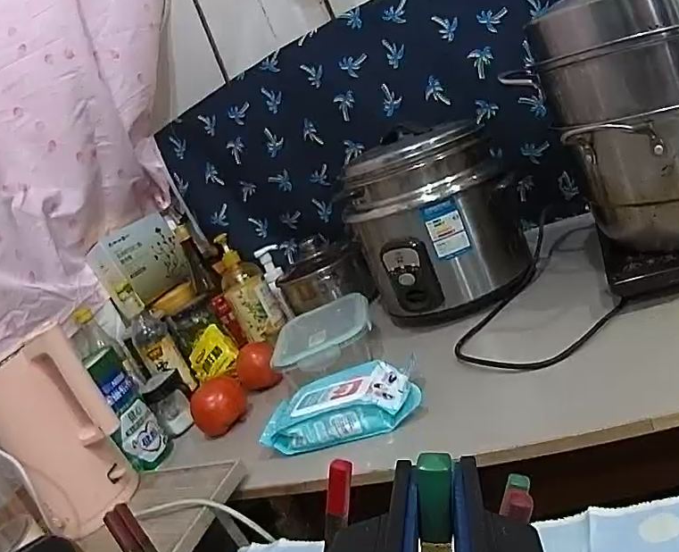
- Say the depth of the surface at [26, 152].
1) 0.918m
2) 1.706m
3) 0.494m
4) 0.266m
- 1) 0.918m
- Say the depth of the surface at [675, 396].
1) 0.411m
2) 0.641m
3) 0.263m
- 1) 0.411m
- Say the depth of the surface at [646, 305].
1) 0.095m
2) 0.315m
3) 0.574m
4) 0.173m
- 3) 0.574m
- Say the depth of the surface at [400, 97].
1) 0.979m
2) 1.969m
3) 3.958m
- 1) 0.979m
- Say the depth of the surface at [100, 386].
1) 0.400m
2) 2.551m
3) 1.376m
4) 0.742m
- 4) 0.742m
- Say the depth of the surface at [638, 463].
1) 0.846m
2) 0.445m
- 2) 0.445m
